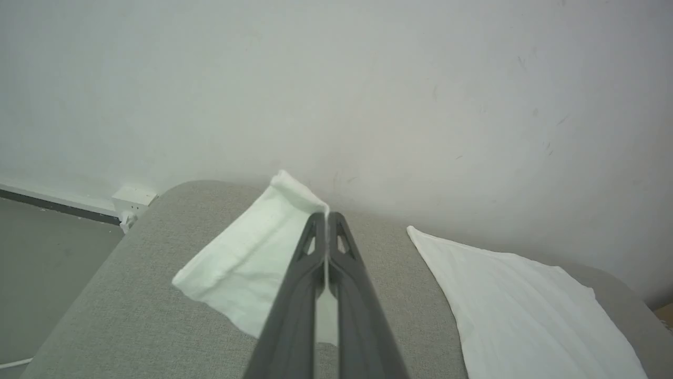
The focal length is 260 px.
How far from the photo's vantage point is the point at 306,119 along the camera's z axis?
51.6cm

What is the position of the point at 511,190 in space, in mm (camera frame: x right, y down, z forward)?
(409, 20, 599)

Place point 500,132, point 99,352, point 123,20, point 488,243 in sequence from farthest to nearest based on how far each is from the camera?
1. point 488,243
2. point 500,132
3. point 123,20
4. point 99,352

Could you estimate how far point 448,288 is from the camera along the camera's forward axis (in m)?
0.410

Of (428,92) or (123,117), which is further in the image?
(123,117)

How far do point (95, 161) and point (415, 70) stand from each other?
74.9cm

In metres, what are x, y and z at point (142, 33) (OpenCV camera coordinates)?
(-0.329, -0.254, 0.433)

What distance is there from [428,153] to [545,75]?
0.238 m

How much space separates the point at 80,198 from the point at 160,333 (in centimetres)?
68.0

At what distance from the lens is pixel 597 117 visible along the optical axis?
1.580ft

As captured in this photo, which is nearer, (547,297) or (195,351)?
(195,351)

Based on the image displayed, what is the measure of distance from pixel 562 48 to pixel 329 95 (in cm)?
39.9

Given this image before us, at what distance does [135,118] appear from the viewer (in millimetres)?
535

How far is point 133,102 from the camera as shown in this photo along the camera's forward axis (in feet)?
1.682

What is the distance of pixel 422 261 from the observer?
0.448 m

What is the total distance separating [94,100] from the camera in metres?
0.513

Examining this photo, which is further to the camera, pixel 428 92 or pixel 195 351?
pixel 428 92

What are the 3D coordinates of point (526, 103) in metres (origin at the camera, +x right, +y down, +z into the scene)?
(0.353, -0.146, 0.473)

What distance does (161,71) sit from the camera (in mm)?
472

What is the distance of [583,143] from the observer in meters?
0.517

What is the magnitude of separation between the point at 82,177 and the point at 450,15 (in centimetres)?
89.7

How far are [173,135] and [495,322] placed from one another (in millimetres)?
686

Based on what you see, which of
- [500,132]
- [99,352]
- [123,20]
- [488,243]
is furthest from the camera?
[488,243]
